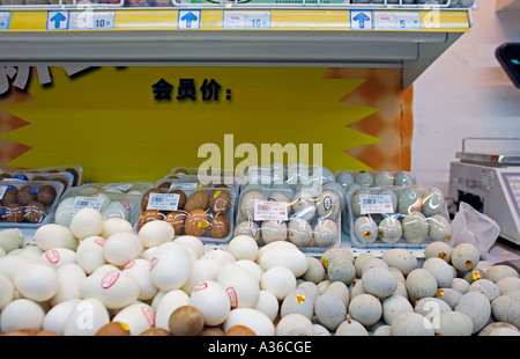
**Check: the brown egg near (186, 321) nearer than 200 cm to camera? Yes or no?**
yes

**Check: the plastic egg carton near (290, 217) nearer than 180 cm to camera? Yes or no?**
yes

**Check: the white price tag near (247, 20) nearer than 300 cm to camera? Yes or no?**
yes

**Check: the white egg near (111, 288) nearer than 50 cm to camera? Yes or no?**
no

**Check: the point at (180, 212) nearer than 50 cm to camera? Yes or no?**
no

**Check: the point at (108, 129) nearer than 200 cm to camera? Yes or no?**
yes

